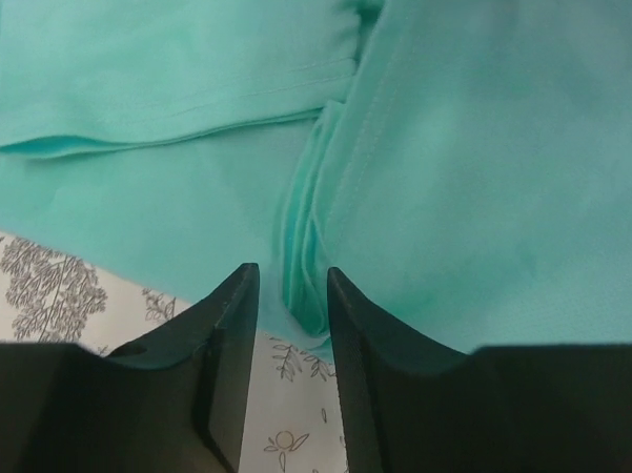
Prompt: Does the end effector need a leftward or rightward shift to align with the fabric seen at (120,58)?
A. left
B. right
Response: A

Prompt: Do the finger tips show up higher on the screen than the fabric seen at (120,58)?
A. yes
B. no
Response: B

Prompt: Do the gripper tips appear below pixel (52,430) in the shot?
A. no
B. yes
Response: A

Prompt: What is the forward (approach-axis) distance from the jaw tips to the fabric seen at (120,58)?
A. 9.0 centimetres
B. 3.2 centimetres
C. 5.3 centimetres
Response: A

